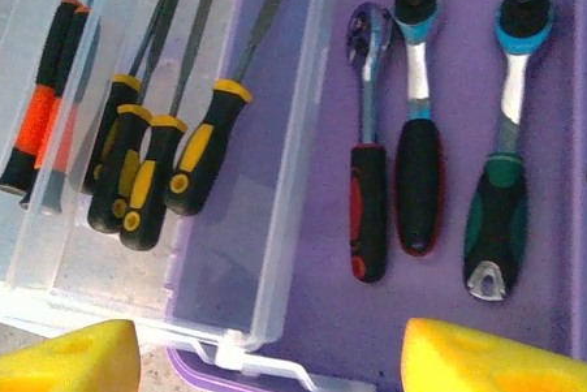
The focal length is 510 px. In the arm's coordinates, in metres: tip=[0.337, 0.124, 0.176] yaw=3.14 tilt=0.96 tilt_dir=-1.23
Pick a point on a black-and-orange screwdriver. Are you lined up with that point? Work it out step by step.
Black-and-orange screwdriver: at (18, 173)
Spot straight below the gripper: (429, 366)
Error right in the picture ≈ -0.136 m
Error up in the picture ≈ 0.075 m
Picture right, in the arm's axes = (cos(yaw), sin(yaw)) = (cos(3.14), sin(3.14)) = (-1.000, 0.002)
Picture up, in the arm's axes = (-sin(yaw), cos(yaw)) = (-0.002, -1.000)
Move = error right × picture right + error up × picture up = -0.136 × (-1.000, 0.002) + 0.075 × (-0.002, -1.000) = (0.136, -0.075) m
Goal = tip + move = (0.337, 0.124) + (0.136, -0.075) = (0.473, 0.049) m
Length of the move = √(0.136² + (-0.075)²) = 0.155 m
Lined up (within 0.02 m)? 0.155 ≥ 0.02, so no
